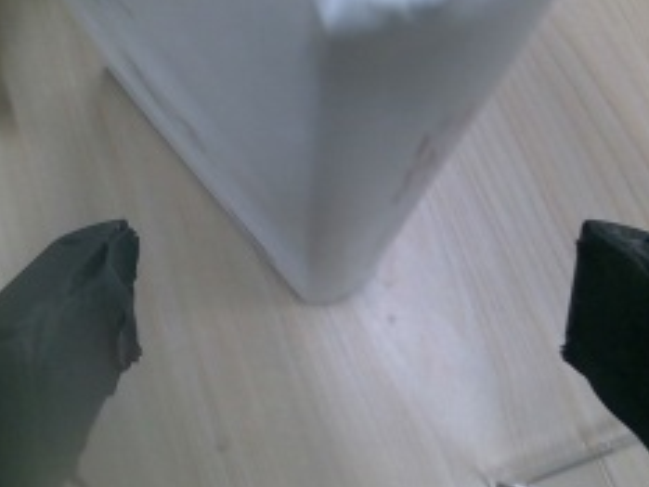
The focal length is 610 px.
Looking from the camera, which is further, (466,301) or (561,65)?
(561,65)

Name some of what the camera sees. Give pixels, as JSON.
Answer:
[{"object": "book", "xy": [266, 54]}]

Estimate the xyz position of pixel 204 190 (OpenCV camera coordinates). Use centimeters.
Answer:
(-5.3, -2.4, 26.7)

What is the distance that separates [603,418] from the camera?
253 millimetres

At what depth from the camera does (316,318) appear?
10.07 inches

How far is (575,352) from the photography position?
94 mm

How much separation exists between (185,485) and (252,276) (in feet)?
0.284

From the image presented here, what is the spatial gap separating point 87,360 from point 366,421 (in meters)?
0.186

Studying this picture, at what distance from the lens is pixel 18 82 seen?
0.275m

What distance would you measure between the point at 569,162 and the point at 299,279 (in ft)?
0.466

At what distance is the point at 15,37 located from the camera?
0.280 metres

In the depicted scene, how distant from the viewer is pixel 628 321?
0.271ft

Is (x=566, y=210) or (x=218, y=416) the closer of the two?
(x=218, y=416)

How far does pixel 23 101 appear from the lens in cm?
27.3

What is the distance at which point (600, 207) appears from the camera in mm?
274

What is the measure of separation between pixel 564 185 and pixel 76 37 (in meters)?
0.238

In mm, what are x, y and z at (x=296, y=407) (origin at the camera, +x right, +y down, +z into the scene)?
(-12, 66, 247)

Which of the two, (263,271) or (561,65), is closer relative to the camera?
(263,271)
